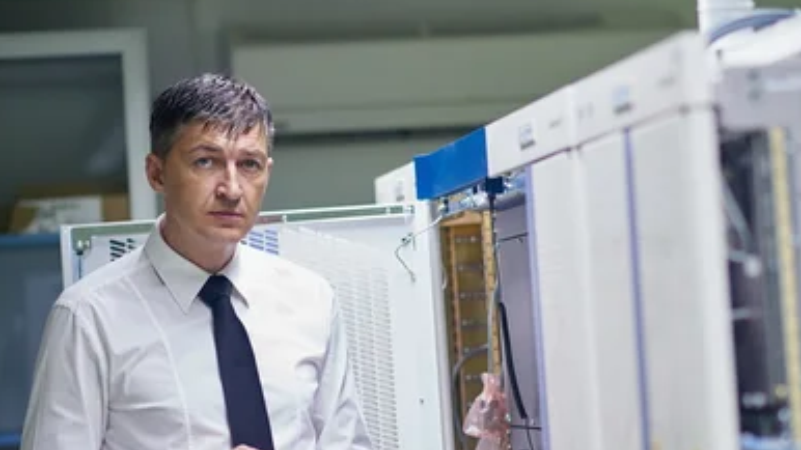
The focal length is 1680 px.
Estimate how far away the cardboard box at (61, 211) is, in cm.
540.2
